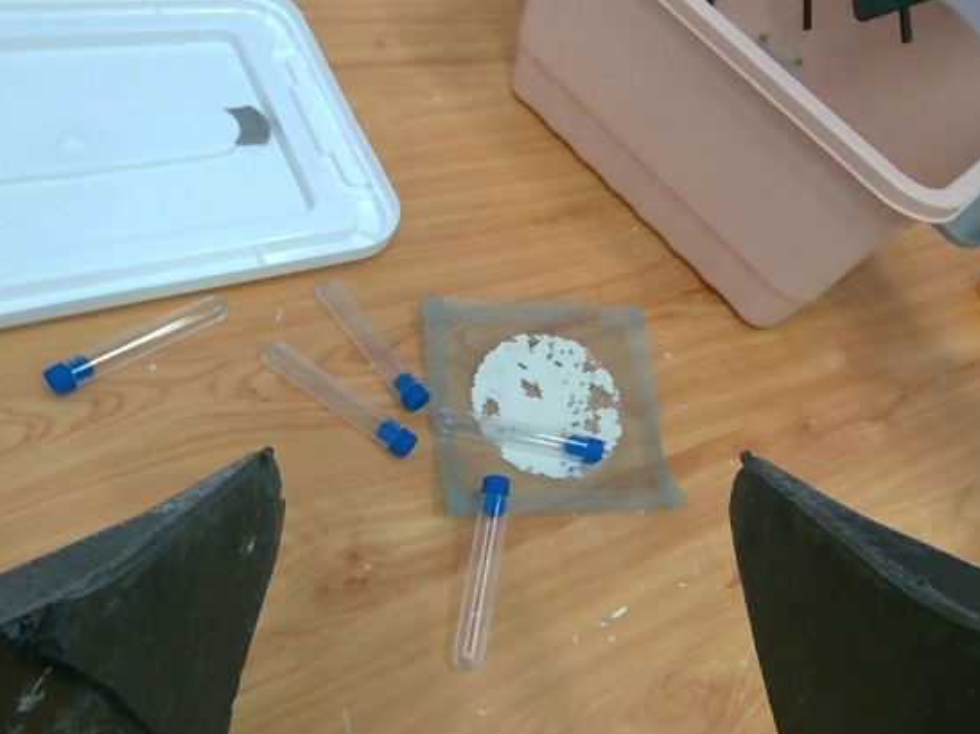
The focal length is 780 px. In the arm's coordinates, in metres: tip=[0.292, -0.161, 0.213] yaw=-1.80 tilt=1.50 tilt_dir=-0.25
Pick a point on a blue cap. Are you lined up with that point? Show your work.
Blue cap: pixel (413, 392)
Where the gripper would land, going straight down: (361, 701)
Error right in the image ~ 0.007 m
Error up in the image ~ 0.140 m
Image right, in the arm's axes = (cos(yaw), sin(yaw)) = (cos(-1.80), sin(-1.80)) = (-0.227, -0.974)
Image up, in the arm's axes = (-sin(yaw), cos(yaw)) = (0.974, -0.227)
Move = error right * image right + error up * image up = 0.007 * (-0.227, -0.974) + 0.140 * (0.974, -0.227) = (0.135, -0.039) m
New position = tip + move = (0.292, -0.161) + (0.135, -0.039) = (0.427, -0.200) m
Distance to move = sqrt(0.135**2 + (-0.039)**2) = 0.141 m
Lined up (within 0.02 m)? 0.141 >= 0.02, so no
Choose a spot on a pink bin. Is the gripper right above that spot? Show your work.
Pink bin: pixel (783, 140)
Where the gripper would land, going straight down: (361, 701)
Error right in the image ~ 0.165 m
Error up in the image ~ 0.252 m
Image right, in the arm's axes = (cos(yaw), sin(yaw)) = (cos(-1.80), sin(-1.80)) = (-0.227, -0.974)
Image up, in the arm's axes = (-sin(yaw), cos(yaw)) = (0.974, -0.227)
Move = error right * image right + error up * image up = 0.165 * (-0.227, -0.974) + 0.252 * (0.974, -0.227) = (0.208, -0.218) m
New position = tip + move = (0.292, -0.161) + (0.208, -0.218) = (0.500, -0.379) m
Distance to move = sqrt(0.208**2 + (-0.218)**2) = 0.301 m
Lined up (within 0.02 m)? 0.301 >= 0.02, so no
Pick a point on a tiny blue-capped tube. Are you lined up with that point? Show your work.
Tiny blue-capped tube: pixel (297, 368)
Where the gripper would land, going straight down: (361, 701)
Error right in the image ~ -0.048 m
Error up in the image ~ 0.146 m
Image right, in the arm's axes = (cos(yaw), sin(yaw)) = (cos(-1.80), sin(-1.80)) = (-0.227, -0.974)
Image up, in the arm's axes = (-sin(yaw), cos(yaw)) = (0.974, -0.227)
Move = error right * image right + error up * image up = -0.048 * (-0.227, -0.974) + 0.146 * (0.974, -0.227) = (0.153, 0.014) m
New position = tip + move = (0.292, -0.161) + (0.153, 0.014) = (0.445, -0.147) m
Distance to move = sqrt(0.153**2 + 0.014**2) = 0.154 m
Lined up (within 0.02 m)? 0.154 >= 0.02, so no
